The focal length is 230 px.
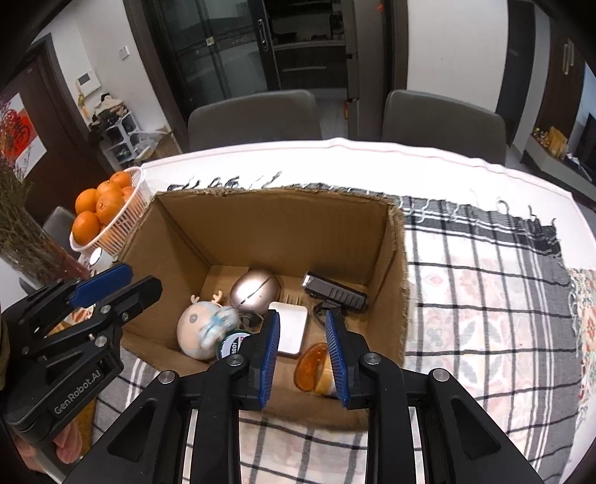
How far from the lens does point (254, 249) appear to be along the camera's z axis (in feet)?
0.83

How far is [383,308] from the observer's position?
0.545 ft

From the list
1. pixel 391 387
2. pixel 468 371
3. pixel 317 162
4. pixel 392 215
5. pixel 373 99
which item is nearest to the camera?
pixel 391 387

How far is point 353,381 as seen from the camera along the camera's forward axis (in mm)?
66

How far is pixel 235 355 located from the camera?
3.00 inches

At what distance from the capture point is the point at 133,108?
3.915 ft

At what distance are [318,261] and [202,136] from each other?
52.6 cm

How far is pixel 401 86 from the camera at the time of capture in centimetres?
93.5

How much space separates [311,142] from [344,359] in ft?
1.64

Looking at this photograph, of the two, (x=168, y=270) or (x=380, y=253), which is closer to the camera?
(x=380, y=253)

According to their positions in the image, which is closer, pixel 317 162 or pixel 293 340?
pixel 293 340

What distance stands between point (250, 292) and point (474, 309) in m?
0.29

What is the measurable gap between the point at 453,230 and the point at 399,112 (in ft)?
1.08

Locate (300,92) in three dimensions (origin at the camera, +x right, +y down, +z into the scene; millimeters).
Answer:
(5, -347, 452)

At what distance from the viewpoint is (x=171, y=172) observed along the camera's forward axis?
0.53 metres

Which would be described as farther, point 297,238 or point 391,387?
point 297,238

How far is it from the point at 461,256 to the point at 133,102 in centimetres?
202.4

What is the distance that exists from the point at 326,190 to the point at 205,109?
544 mm

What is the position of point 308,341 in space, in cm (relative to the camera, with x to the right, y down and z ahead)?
(1.1, 10.8, 23.5)

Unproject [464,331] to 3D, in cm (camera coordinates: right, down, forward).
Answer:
(20.8, 10.7, 21.5)

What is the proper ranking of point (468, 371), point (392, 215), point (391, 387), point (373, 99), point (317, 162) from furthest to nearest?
point (373, 99) → point (317, 162) → point (468, 371) → point (392, 215) → point (391, 387)

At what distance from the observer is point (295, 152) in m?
0.48

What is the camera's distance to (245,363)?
7.3cm
